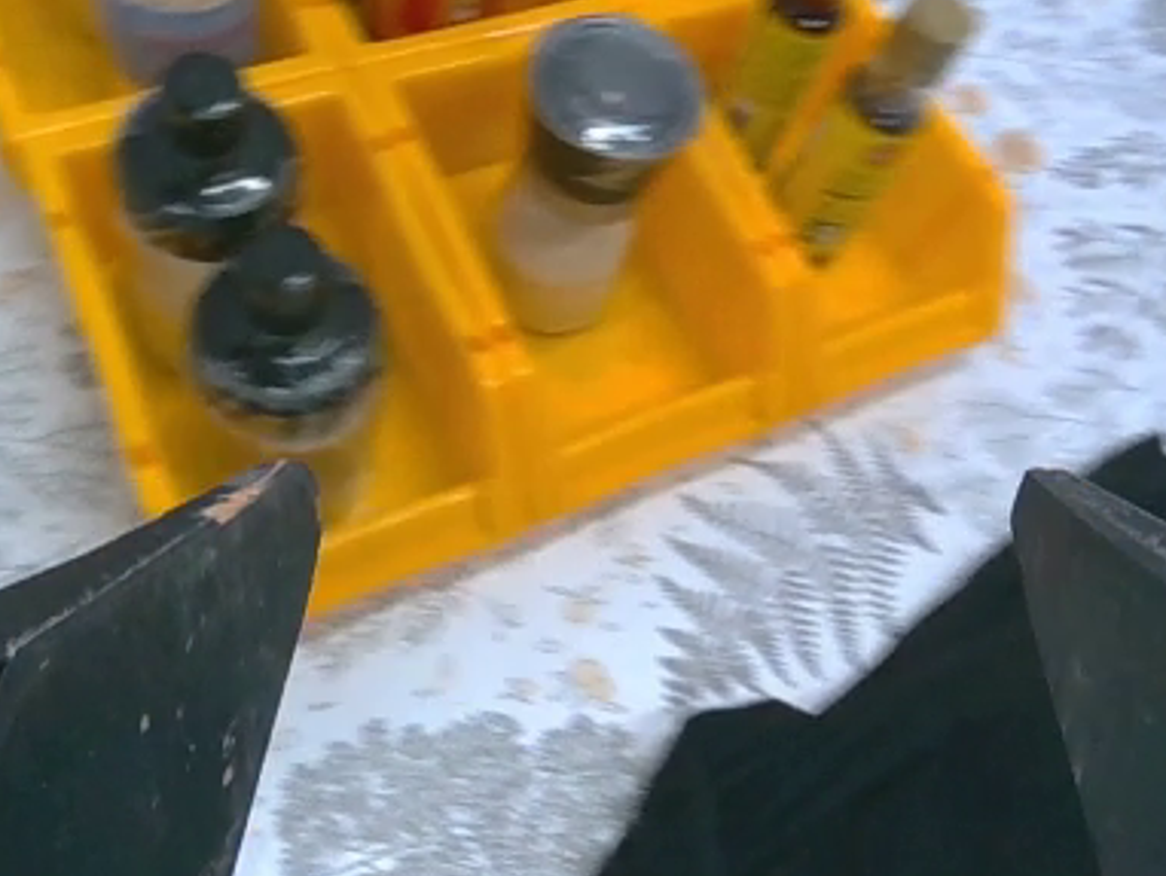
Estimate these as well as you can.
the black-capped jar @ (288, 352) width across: 0.07 m
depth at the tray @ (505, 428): 0.42 m
